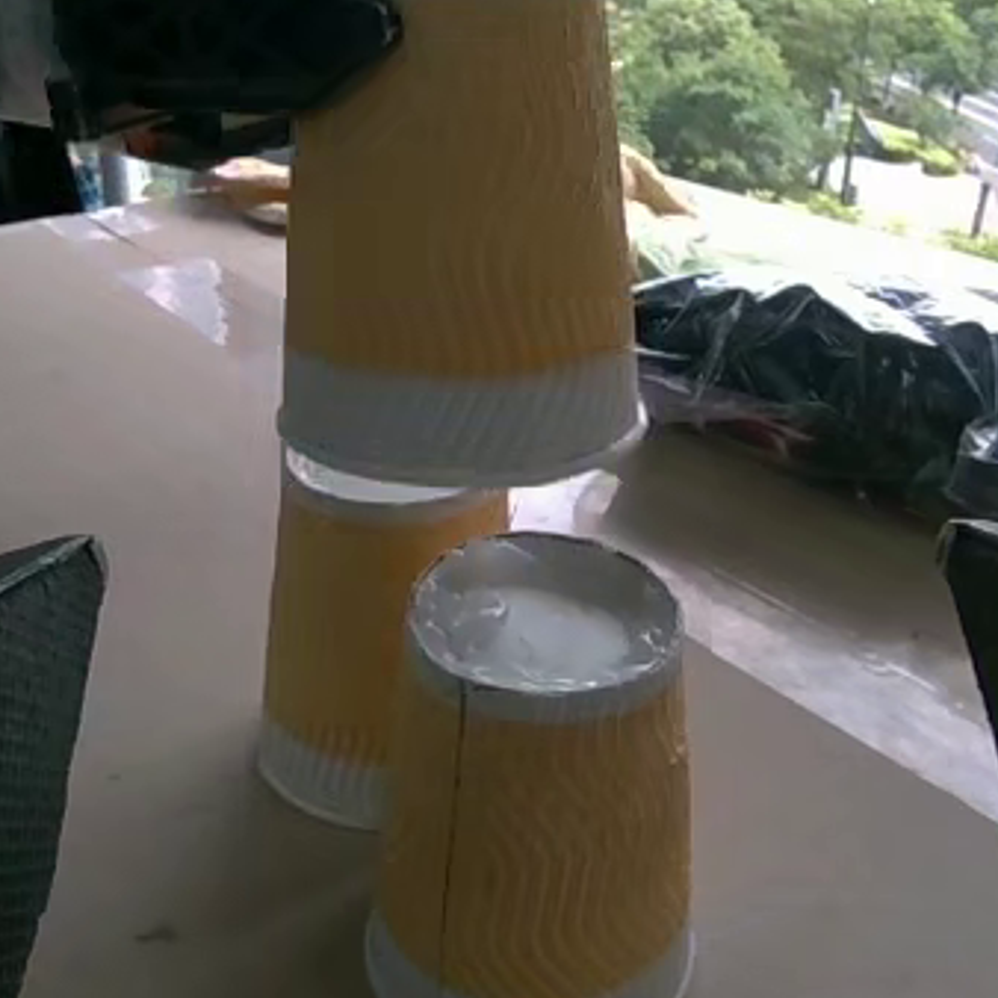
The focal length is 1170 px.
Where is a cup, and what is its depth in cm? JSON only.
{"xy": [530, 943], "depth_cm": 20.8}
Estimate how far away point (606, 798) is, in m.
0.20
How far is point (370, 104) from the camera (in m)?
0.21
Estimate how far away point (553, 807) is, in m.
0.20
